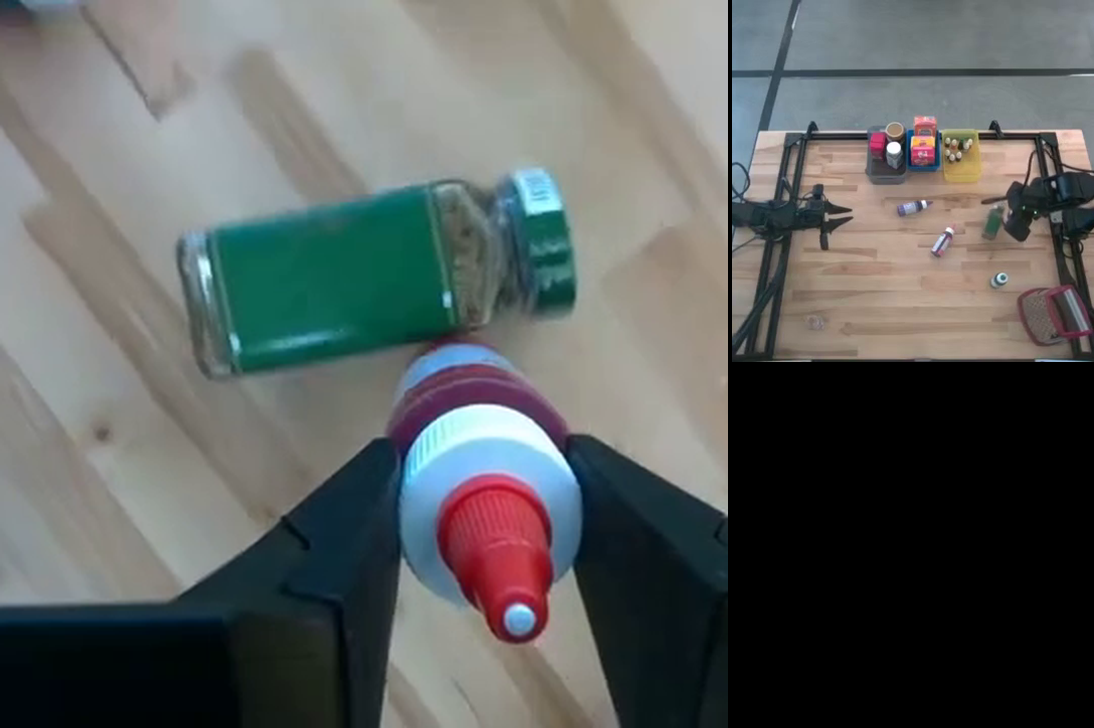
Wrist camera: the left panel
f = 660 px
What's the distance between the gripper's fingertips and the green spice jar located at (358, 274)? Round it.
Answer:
The distance from the fingertips to the green spice jar located at (358, 274) is 8 centimeters.
